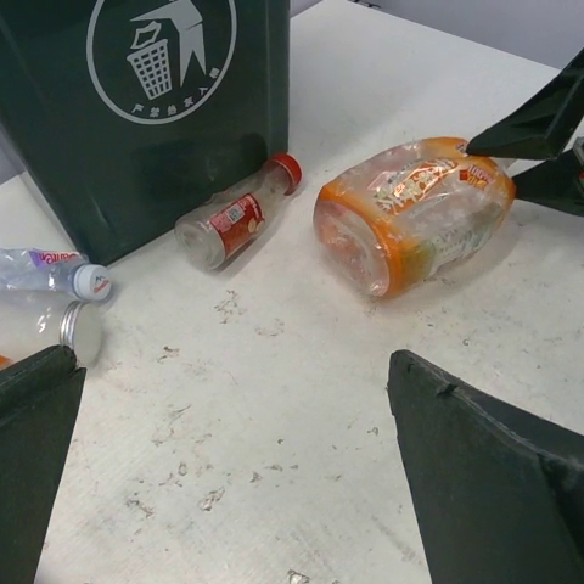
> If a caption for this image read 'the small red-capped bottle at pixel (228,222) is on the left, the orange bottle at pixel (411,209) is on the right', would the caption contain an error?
No.
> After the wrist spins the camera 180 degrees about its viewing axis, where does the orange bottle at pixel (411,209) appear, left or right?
Left.
